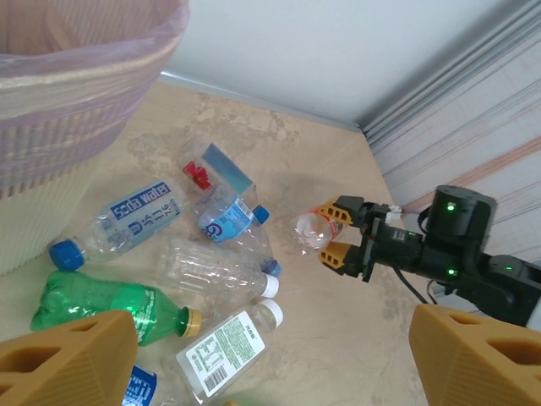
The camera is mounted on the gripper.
Operator: how far is the white-labelled bottle located at column 128, row 220 away from the gripper tips
In cm, please. Roughly is fine.
Robot: 31
